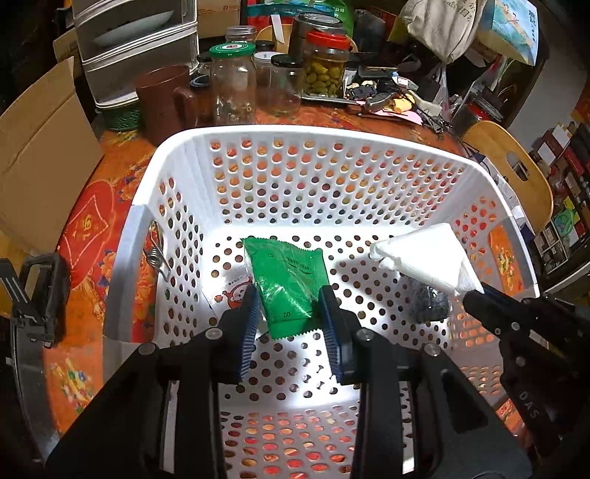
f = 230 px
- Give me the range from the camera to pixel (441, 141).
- 42.0 cm
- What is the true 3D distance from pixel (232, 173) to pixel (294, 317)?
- 12.1 cm
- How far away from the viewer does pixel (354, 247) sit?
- 23.6 cm
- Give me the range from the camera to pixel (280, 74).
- 29.9 cm
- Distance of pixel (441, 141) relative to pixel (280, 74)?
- 40.0 cm
